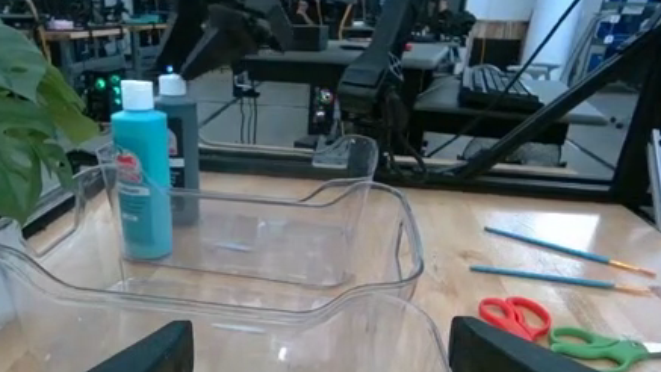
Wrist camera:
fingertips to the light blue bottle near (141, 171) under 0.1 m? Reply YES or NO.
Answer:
NO
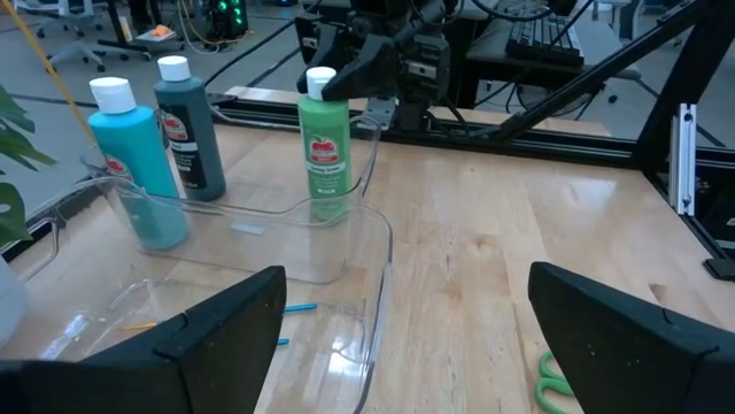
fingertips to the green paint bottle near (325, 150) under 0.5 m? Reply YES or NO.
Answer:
YES
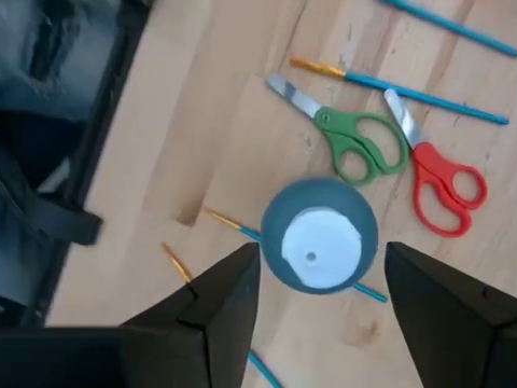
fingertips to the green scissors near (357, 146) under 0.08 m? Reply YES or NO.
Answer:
NO
